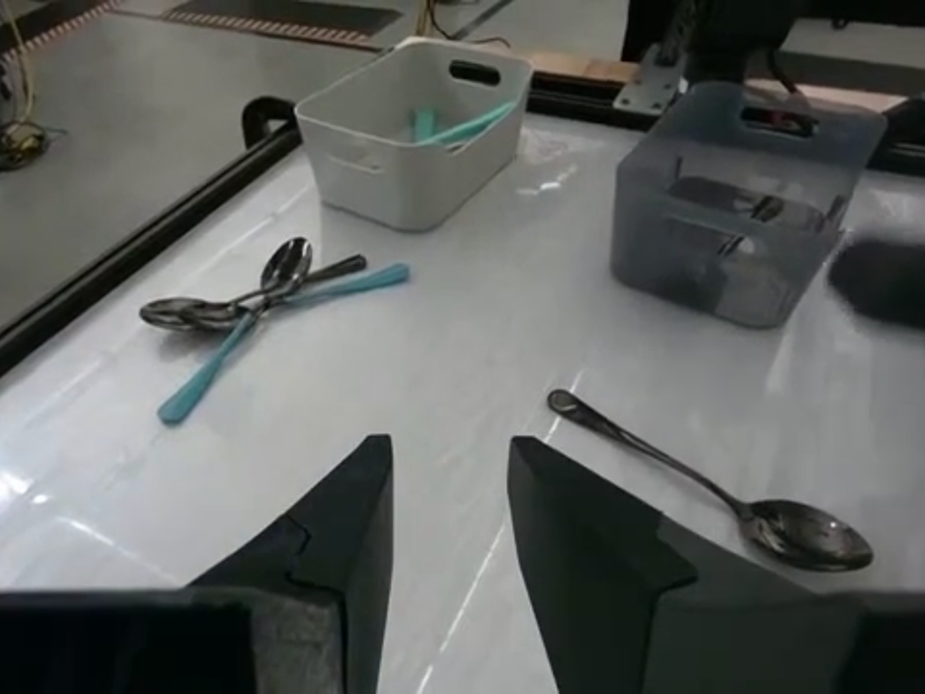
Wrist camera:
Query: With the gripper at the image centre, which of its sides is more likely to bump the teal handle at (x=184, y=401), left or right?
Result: Left.
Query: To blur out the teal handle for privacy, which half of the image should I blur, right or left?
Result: Left.
